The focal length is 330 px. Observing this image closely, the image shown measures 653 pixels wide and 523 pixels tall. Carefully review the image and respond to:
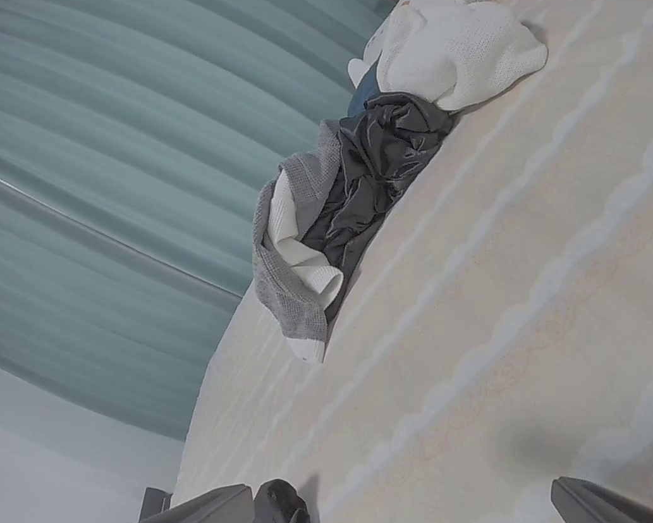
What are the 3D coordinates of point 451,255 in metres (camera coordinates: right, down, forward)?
(0.085, -0.006, 0.217)

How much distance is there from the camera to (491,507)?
0.098m

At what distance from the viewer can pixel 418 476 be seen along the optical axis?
143mm

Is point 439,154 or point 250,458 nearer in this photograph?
point 439,154

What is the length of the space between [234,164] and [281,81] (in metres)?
0.423

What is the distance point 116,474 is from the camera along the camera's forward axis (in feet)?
6.503

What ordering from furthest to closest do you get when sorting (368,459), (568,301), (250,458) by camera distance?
(250,458) → (368,459) → (568,301)

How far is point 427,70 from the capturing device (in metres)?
0.281

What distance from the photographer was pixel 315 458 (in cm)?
24.9

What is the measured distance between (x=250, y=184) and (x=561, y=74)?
1516 millimetres

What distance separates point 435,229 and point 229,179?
1.483 meters

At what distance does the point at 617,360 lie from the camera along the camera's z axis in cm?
8.4

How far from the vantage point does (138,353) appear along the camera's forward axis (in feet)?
6.690

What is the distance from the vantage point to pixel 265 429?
0.398 meters

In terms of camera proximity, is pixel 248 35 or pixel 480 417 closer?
pixel 480 417

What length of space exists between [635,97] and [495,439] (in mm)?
198

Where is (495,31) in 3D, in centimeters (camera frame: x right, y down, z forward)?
(13.0, -20.3, 23.2)

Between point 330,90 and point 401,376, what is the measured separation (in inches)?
57.96

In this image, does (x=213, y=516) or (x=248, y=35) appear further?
(x=248, y=35)

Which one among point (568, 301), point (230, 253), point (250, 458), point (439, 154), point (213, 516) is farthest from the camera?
point (230, 253)

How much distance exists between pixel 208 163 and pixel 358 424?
155.7 centimetres

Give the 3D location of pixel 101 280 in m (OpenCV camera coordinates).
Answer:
(-1.319, 0.061, 1.787)

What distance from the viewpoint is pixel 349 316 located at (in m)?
0.323
